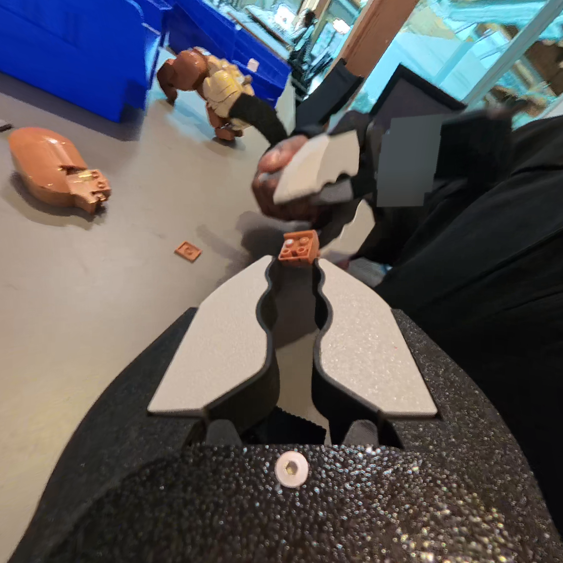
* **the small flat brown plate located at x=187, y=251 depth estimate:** 8.8 inches
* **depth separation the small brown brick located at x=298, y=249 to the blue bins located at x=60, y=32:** 3.6 inches
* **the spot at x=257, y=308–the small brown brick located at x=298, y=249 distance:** 2.0 inches
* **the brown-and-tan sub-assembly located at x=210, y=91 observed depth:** 13.8 inches
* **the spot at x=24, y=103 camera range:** 9.3 inches
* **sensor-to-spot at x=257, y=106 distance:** 13.4 inches
